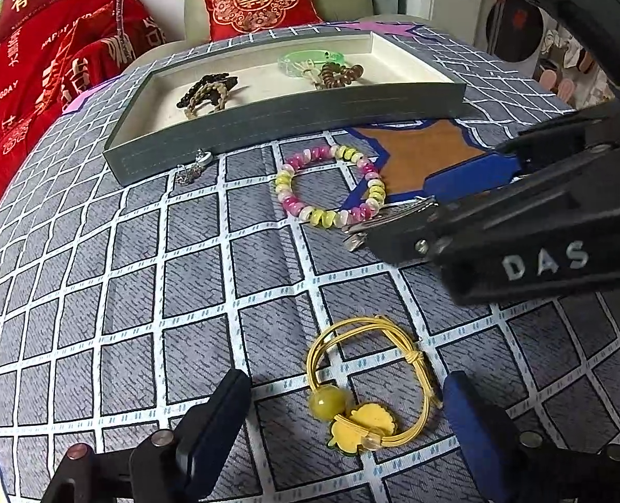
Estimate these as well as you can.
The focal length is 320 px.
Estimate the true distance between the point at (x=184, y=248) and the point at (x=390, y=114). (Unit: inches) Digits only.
7.2
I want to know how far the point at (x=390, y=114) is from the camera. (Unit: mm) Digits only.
235
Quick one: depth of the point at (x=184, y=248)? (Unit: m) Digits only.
0.173
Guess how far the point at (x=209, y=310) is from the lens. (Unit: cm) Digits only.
14.6
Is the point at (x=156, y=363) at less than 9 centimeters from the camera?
Nope
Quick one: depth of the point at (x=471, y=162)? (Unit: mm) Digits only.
144
